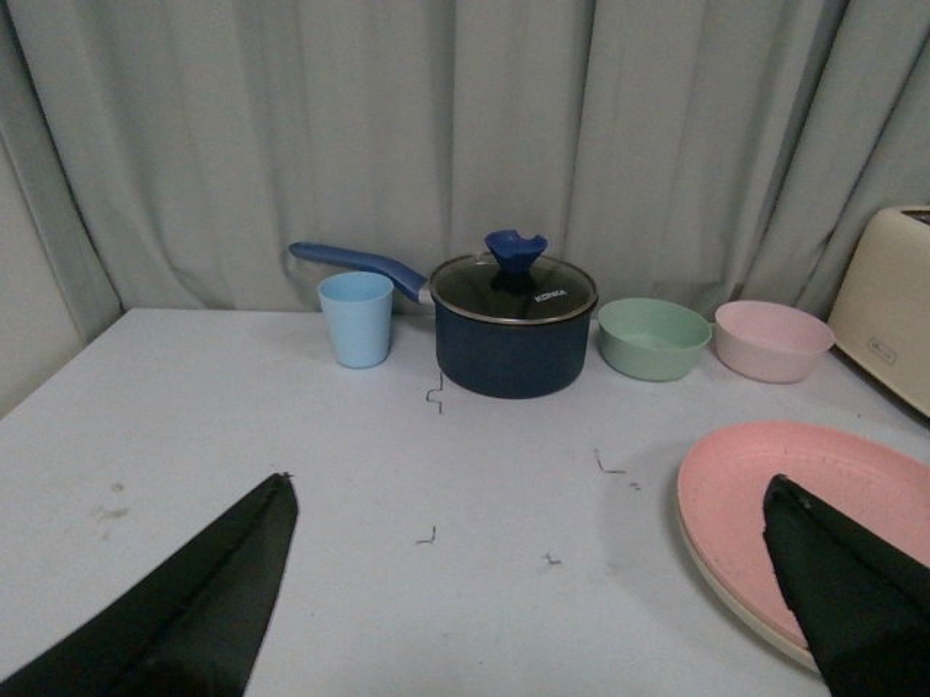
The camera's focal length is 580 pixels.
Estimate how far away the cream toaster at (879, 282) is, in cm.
61.1
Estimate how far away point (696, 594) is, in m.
0.38
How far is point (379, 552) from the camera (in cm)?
41.1
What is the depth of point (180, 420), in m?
0.54
